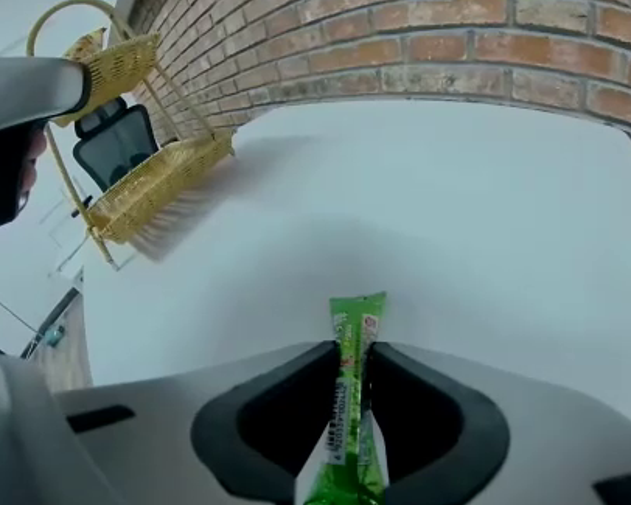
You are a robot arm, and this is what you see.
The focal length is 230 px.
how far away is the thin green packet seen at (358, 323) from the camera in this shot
Approximately 4.7 inches.
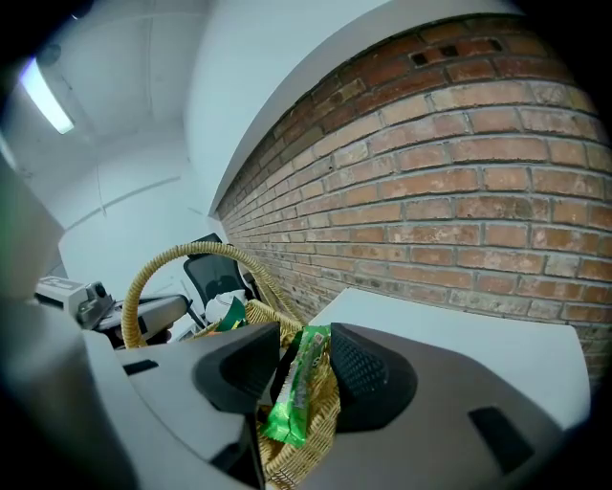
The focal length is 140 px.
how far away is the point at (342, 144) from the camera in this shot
Approximately 13.8 inches.
